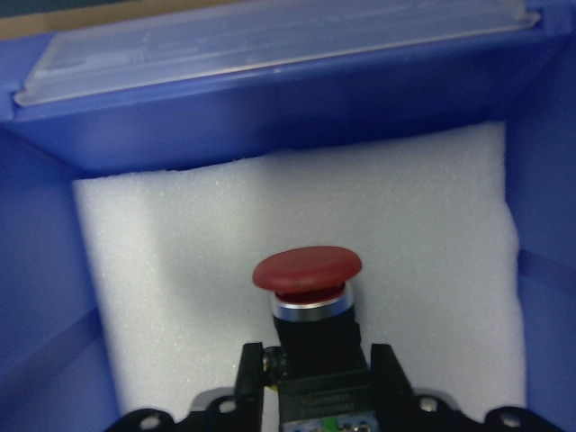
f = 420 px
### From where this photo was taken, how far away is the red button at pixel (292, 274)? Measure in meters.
0.137

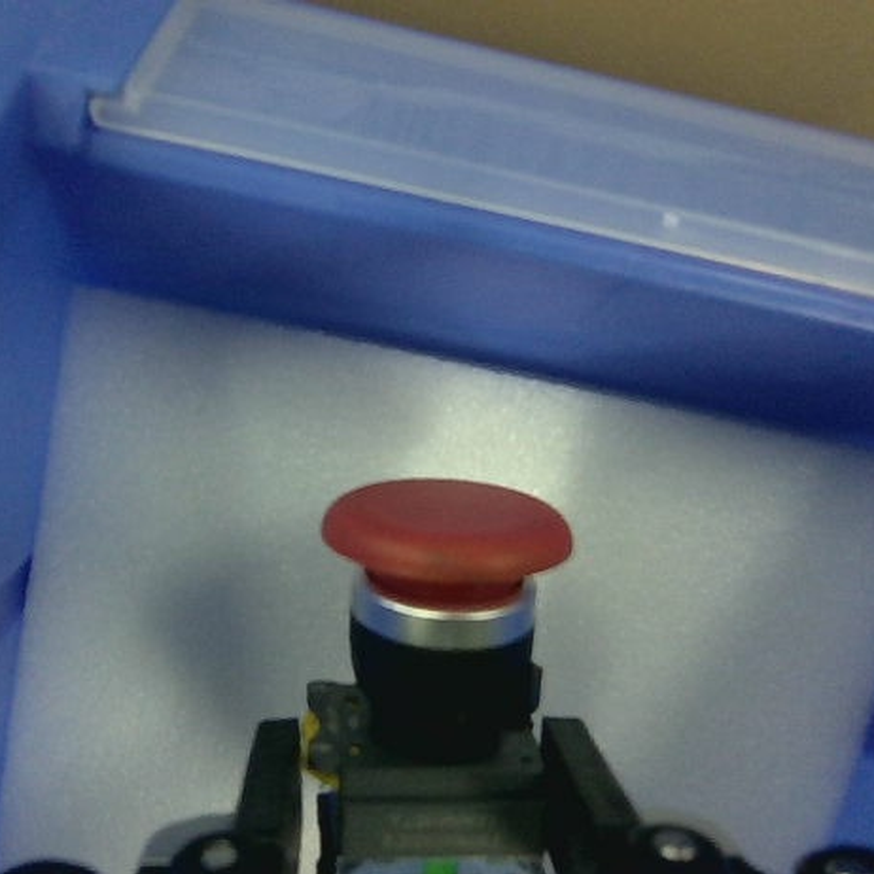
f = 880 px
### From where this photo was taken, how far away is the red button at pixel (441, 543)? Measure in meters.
0.128

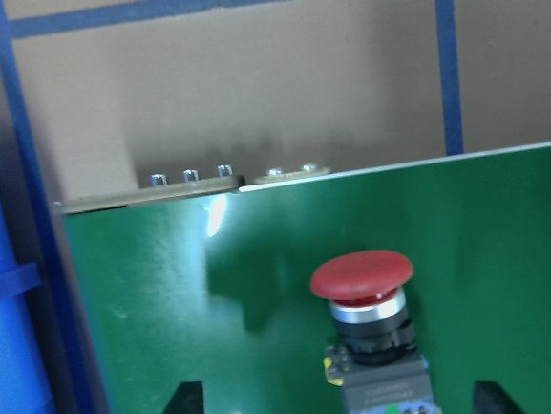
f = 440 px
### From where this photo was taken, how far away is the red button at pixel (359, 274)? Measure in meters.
0.178

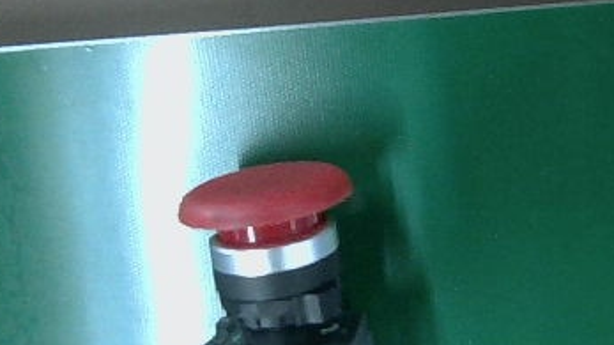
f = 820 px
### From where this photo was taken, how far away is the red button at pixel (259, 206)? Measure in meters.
0.177

